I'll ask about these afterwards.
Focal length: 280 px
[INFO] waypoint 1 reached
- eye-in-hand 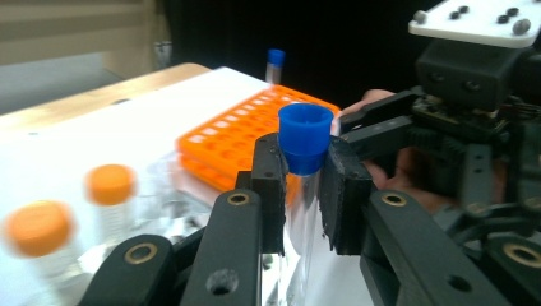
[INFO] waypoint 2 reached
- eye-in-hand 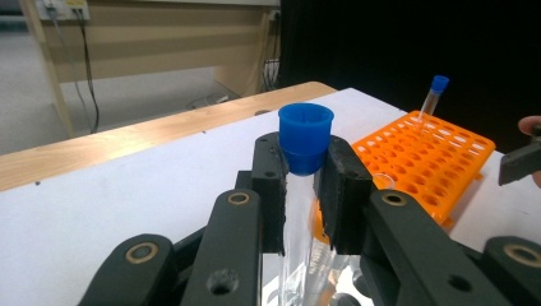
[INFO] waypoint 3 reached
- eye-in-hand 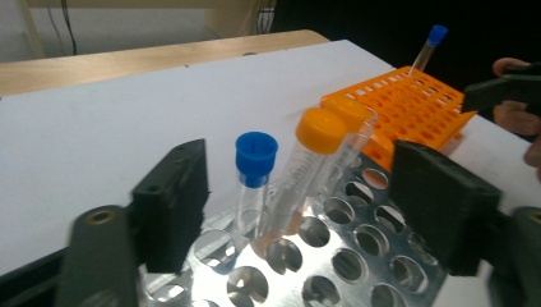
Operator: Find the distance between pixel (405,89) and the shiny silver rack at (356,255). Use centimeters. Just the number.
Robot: 30.6
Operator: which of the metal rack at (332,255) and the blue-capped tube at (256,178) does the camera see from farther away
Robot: metal rack
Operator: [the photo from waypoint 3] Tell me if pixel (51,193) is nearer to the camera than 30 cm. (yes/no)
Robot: Yes
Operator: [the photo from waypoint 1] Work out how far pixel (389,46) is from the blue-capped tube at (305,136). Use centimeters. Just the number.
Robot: 102.8
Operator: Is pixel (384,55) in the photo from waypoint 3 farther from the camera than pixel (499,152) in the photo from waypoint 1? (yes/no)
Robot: Yes
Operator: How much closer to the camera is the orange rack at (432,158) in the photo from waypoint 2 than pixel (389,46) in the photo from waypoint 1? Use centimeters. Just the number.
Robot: 61.6
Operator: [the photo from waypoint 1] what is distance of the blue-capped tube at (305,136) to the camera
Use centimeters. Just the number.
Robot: 8.7
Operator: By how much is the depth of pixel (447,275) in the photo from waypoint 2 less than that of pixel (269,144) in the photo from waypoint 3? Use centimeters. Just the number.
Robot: 5.8
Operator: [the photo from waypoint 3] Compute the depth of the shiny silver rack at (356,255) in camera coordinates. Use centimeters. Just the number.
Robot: 14.3
